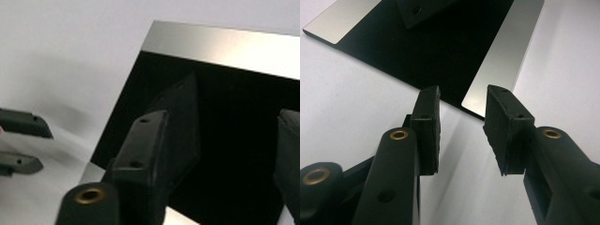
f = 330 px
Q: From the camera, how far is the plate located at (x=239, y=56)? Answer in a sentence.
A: The camera sees the plate located at (x=239, y=56) at a depth of 0.22 m.
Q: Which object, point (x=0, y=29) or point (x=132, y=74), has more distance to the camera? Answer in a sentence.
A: When point (x=0, y=29) and point (x=132, y=74) are compared by camera distance, the farther is point (x=0, y=29).
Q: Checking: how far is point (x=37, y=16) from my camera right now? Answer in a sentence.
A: The image puts point (x=37, y=16) at a depth of 0.43 m.
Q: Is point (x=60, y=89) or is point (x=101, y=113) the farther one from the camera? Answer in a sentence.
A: Comparing how far point (x=60, y=89) and point (x=101, y=113) are from the camera, the farther is point (x=60, y=89).
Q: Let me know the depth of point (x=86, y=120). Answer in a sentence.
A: Along the camera's viewing axis, point (x=86, y=120) is 0.30 m out.
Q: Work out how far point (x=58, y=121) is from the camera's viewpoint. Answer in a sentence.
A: Along the camera's viewing axis, point (x=58, y=121) is 0.33 m out.
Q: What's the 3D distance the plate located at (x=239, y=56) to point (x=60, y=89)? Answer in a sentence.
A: From the plate located at (x=239, y=56) to point (x=60, y=89) it is 0.19 m.
